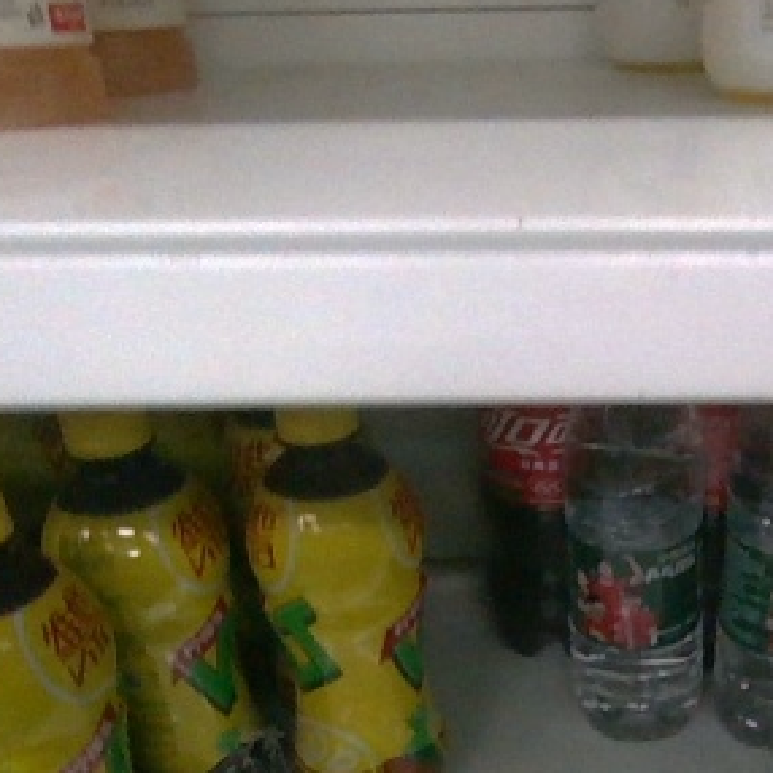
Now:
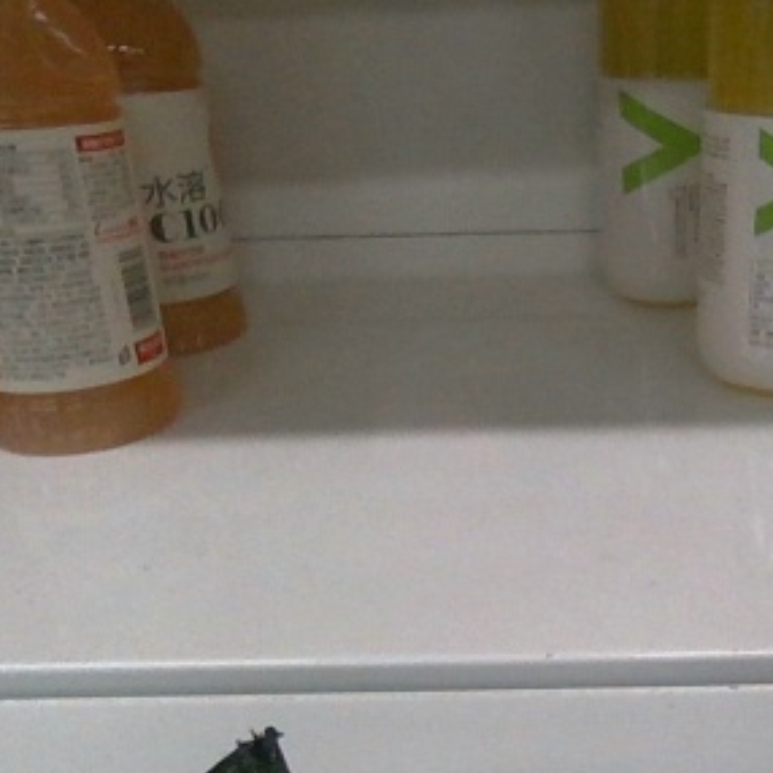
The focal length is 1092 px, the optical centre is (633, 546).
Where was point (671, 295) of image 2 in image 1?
[673, 54]
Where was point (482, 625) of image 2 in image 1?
[441, 211]
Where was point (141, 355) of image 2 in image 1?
[57, 22]
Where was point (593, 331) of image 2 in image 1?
[585, 80]
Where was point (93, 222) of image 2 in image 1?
out of view
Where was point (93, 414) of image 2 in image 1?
[0, 84]
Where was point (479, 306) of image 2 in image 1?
[459, 69]
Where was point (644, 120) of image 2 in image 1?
out of view
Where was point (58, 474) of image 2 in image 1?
out of view
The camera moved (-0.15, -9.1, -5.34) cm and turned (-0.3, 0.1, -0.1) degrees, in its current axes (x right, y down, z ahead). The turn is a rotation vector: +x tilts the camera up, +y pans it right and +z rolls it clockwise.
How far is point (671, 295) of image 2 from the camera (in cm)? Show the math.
Match in image 1: (673, 54)
Lens distortion: small
With the camera's turn undone = (673, 54) rotated by (0.3, -0.1, 0.1) degrees = (672, 47)
Disparity in y = 47 - 295 = -248 px
Pixels from centre = 47 - 546 = -499 px
Depth = (focal length * move down - pixels from centre * move ahead) / disparity = (1092 * (-9.1) - (-499) * (-5.34)) / (-248) = (-9937.2 - 2664.66) / (-248) = -12601.86 / (-248) = 50.8 cm
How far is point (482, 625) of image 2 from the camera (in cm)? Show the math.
Match in image 1: (441, 211)
Lens distortion: small
With the camera's turn undone = (441, 211) rotated by (0.3, -0.1, 0.1) degrees = (439, 204)
Disparity in y = 204 - 625 = -421 px
Pixels from centre = 204 - 546 = -342 px
Depth = (focal length * move down - pixels from centre * move ahead) / disparity = (1092 * (-9.1) - (-342) * (-5.34)) / (-421) = (-9937.2 - 1826.28) / (-421) = -11763.48 / (-421) = 27.9 cm
